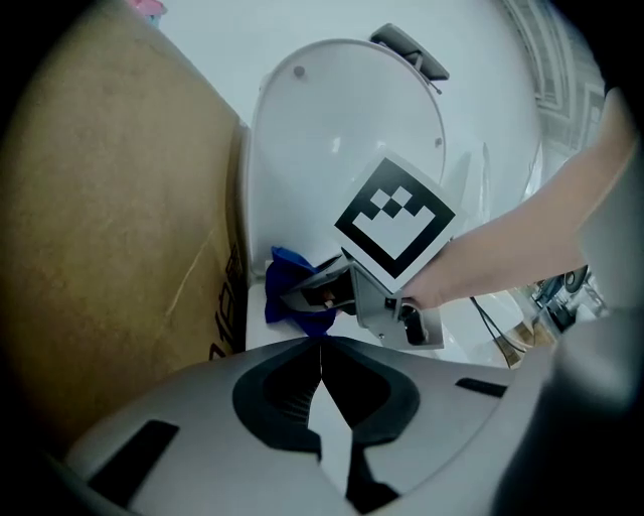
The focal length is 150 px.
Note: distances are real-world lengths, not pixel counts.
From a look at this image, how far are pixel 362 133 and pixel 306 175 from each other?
10.7 centimetres

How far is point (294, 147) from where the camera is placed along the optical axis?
17.0cm

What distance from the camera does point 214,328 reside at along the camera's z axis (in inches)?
5.04

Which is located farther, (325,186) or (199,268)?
(325,186)

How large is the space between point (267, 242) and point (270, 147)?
135 mm

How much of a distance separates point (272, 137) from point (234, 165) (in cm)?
6.0

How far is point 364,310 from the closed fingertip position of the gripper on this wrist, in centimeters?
2.9

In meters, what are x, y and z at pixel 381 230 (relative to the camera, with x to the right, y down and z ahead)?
(0.035, -0.016, 0.083)

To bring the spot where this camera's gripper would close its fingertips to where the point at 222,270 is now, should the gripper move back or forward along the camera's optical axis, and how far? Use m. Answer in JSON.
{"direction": "forward", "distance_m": 0.065}

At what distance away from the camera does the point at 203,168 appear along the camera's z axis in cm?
9.9

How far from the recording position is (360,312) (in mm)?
108

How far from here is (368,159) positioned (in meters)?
0.206

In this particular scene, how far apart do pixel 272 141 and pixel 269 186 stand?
0.192 feet

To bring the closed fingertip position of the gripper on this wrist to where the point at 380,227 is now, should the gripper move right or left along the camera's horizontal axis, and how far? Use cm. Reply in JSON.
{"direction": "right", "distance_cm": 2.7}

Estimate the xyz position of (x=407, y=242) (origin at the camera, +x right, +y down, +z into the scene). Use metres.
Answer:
(0.049, -0.009, 0.079)

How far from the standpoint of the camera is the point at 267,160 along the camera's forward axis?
0.554ft

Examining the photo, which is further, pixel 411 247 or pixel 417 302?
pixel 417 302

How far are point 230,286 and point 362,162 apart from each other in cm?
27.2

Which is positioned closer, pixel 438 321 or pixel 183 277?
pixel 183 277

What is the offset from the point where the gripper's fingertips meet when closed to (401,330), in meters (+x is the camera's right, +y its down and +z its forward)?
(0.061, 0.007, 0.004)

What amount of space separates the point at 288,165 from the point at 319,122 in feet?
0.237

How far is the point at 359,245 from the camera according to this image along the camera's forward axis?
8.9 centimetres

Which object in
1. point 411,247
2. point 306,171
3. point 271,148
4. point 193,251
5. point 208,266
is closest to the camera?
point 411,247

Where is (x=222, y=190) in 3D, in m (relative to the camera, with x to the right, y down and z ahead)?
(-0.116, -0.080, 0.155)

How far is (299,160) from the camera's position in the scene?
18.2 cm

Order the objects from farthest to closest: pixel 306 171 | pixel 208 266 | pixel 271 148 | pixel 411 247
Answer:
1. pixel 306 171
2. pixel 271 148
3. pixel 208 266
4. pixel 411 247

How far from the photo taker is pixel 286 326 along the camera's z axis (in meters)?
0.204
